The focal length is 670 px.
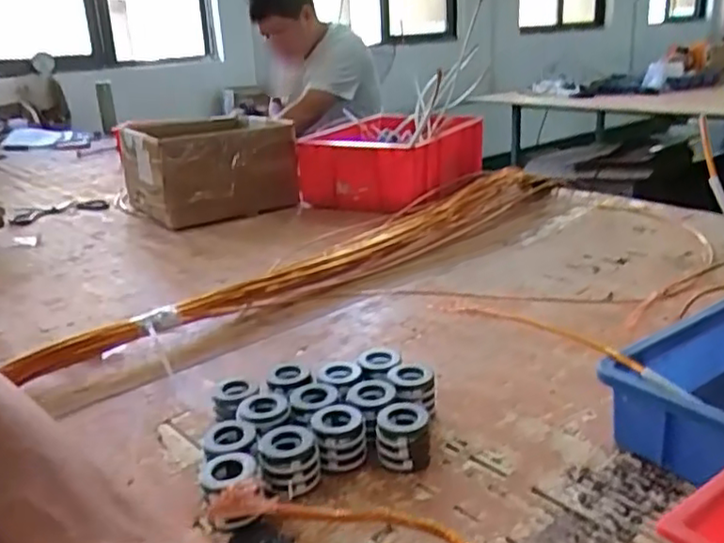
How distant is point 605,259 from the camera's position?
1.116 meters

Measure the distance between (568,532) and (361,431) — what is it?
0.190 metres

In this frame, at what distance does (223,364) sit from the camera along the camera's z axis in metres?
0.846

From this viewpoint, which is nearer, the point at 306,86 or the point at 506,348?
the point at 506,348

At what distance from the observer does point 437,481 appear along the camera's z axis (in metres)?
0.578

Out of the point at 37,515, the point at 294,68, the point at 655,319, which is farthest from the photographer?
the point at 294,68

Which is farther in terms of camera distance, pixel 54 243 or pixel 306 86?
pixel 306 86

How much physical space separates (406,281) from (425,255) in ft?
0.286

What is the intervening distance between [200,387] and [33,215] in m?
1.162

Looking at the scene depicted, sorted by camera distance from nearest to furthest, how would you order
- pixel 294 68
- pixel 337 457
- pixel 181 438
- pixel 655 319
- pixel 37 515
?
pixel 37 515 < pixel 337 457 < pixel 181 438 < pixel 655 319 < pixel 294 68

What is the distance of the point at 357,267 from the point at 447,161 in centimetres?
51.4

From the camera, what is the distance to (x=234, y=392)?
673 millimetres

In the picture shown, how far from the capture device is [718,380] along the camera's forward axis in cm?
72.3

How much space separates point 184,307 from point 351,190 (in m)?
0.718

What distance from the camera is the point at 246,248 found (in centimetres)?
133.0

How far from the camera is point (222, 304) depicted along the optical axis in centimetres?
94.7

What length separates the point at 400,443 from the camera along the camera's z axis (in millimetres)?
583

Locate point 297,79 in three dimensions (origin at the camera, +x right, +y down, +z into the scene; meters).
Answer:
(-0.235, -0.701, 2.440)

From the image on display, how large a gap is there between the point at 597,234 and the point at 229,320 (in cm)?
71.5

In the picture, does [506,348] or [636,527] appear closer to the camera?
[636,527]

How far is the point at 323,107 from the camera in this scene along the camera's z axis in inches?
95.21

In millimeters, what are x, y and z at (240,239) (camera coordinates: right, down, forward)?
(-249, -66, 1369)

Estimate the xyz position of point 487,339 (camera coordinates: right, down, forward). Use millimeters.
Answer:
(157, 85, 838)
